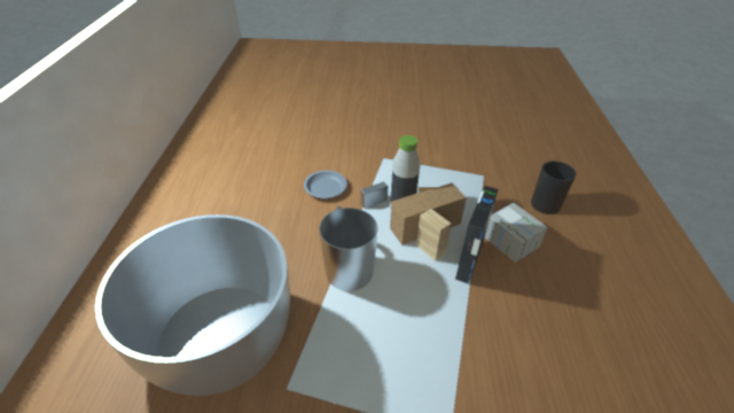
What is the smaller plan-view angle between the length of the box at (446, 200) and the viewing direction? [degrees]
about 64 degrees
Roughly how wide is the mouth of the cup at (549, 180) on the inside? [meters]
about 0.054 m
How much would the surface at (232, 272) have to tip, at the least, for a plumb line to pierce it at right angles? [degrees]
about 71 degrees
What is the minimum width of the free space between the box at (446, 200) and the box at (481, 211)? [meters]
about 0.040 m
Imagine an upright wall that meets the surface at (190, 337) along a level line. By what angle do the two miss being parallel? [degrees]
about 90 degrees
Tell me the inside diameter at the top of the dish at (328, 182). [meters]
about 0.075 m
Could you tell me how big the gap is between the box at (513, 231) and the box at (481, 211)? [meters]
about 0.014 m
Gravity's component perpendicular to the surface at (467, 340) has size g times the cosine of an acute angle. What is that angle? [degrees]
about 1 degree
